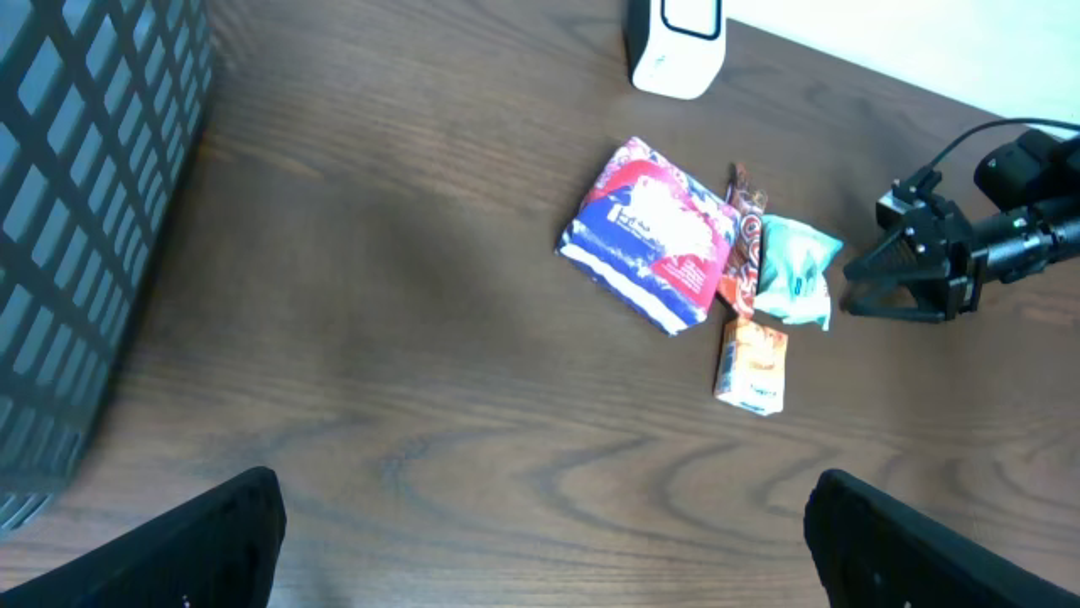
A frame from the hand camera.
### the purple-and-red packet at pixel (650, 230) how wide
Use inches. Leave out the unit.
5.3

### What is the distance between the camera and the purple-and-red packet at pixel (650, 230) (inches)? Leave out the unit.
18.3

### How far is the teal packet at pixel (793, 298) from me, looking through this camera (inches)? Leave out the unit.
20.4

